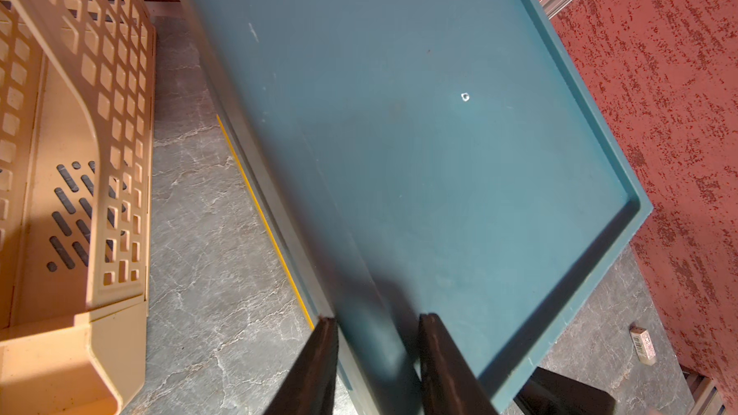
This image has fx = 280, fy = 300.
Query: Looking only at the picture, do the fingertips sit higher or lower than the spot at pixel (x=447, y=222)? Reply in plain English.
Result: In the picture, the fingertips appear lower than the spot at pixel (x=447, y=222).
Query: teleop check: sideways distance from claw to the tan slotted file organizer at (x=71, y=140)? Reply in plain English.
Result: Relative to the jaws, the side-to-side position of the tan slotted file organizer is 0.274 m left.
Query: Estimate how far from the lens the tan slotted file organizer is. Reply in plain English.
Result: The tan slotted file organizer appears at a camera distance of 0.247 m.
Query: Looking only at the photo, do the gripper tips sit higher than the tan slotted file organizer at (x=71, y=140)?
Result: No.
